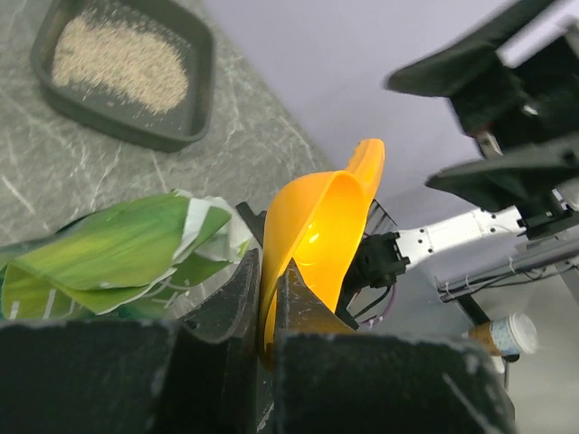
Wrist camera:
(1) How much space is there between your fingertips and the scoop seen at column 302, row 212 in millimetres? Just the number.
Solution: 24
